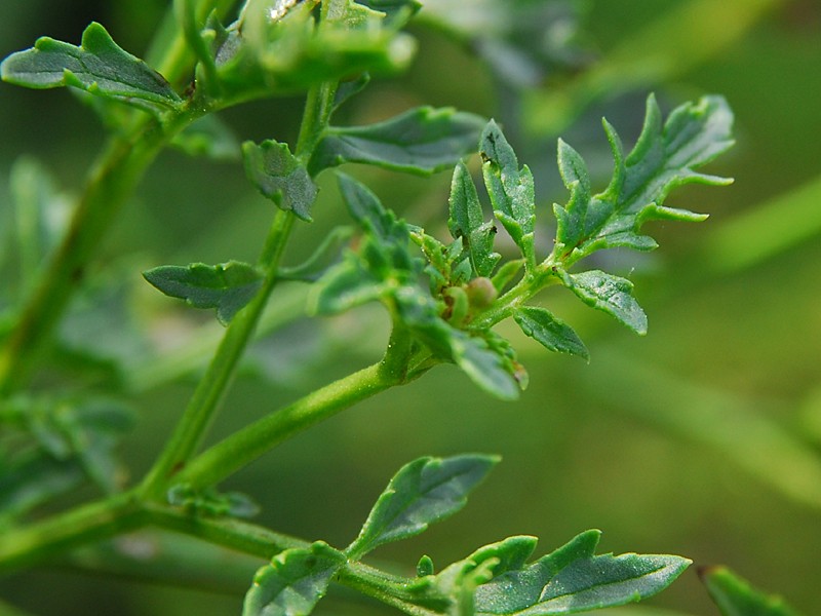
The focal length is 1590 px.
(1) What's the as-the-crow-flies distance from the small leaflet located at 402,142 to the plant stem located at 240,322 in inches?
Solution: about 0.9 in
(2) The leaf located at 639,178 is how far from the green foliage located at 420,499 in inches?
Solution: about 1.3 in
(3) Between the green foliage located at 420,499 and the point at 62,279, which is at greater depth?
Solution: the point at 62,279
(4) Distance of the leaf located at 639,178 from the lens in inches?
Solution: about 5.2 in
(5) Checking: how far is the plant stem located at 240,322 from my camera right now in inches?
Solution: about 5.2 in
